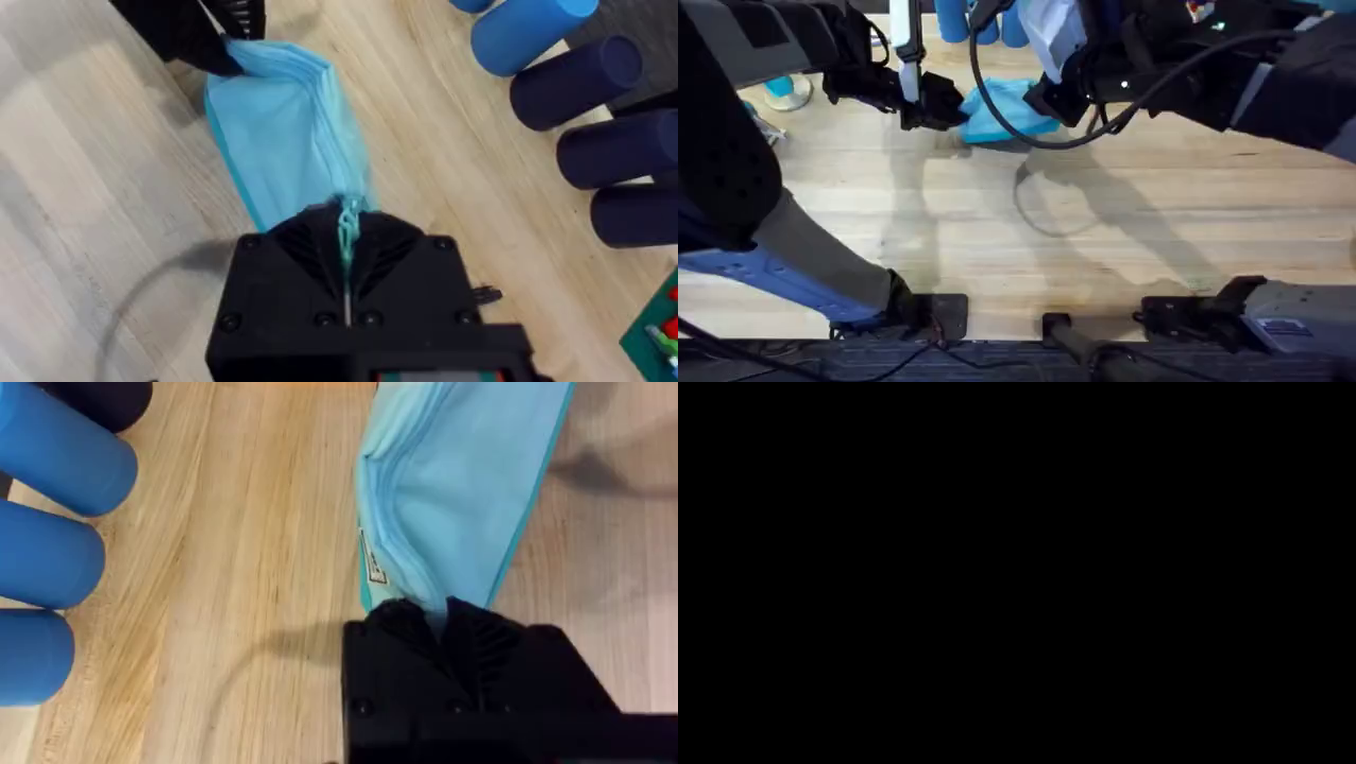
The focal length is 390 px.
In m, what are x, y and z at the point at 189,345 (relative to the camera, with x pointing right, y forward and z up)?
(-0.124, 0.314, -0.130)

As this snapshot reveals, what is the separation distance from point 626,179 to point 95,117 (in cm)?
50.1

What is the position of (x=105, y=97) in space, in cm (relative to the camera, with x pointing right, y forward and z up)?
(-19.8, 32.1, 7.2)

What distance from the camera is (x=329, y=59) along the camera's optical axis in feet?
1.247

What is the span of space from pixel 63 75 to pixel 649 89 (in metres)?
2.110

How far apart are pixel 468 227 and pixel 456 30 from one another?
0.214 metres

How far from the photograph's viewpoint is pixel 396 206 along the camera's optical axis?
1.238ft

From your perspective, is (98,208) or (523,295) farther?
(523,295)

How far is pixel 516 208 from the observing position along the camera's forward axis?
41.4 cm

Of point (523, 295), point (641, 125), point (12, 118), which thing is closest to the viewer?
point (12, 118)

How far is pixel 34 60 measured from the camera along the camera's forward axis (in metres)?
0.311

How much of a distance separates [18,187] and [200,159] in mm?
134

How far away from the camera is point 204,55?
244mm

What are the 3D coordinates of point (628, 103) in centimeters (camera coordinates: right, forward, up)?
(121.6, 164.8, 34.8)

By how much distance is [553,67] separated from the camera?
0.386 m

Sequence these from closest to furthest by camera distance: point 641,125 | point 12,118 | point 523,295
1. point 12,118
2. point 641,125
3. point 523,295

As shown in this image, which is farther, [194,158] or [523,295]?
[523,295]

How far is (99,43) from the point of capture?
32.6 centimetres

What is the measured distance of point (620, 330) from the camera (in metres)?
0.428

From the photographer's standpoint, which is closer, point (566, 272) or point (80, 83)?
point (80, 83)

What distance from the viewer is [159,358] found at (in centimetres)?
30.6

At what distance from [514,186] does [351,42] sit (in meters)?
0.231

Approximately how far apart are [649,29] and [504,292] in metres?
1.992
